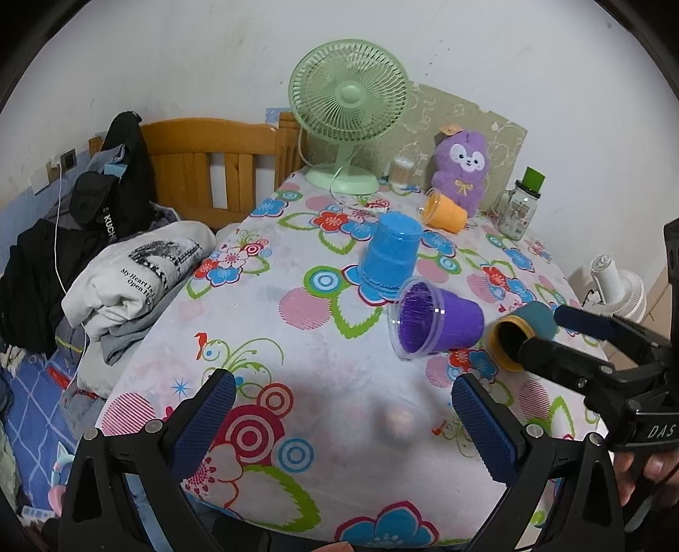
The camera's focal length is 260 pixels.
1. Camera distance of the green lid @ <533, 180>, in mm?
The camera is 438 mm from the green lid @ <533, 180>.
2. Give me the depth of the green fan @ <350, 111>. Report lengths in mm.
About 373 mm.
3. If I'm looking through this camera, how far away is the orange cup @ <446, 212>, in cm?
43.9 cm or so.
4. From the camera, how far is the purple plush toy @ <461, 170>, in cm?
50.9 cm from the camera.
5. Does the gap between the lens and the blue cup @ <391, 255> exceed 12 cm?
Yes
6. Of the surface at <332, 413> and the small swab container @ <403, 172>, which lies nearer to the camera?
The surface at <332, 413> is nearer the lens.
